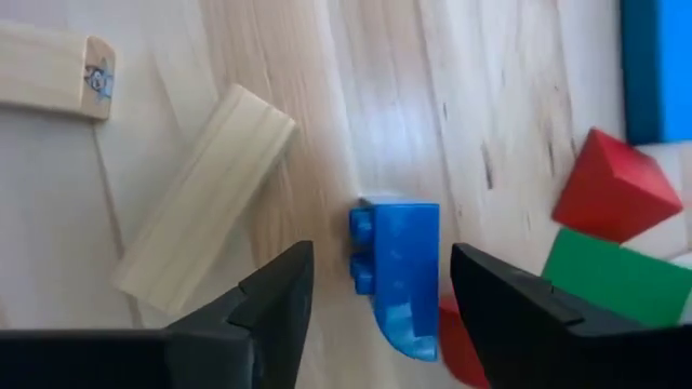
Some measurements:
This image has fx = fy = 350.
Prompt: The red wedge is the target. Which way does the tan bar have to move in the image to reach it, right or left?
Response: Right.

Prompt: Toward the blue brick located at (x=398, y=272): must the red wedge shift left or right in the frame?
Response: Left.

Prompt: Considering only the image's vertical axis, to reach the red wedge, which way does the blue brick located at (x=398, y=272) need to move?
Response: Up.

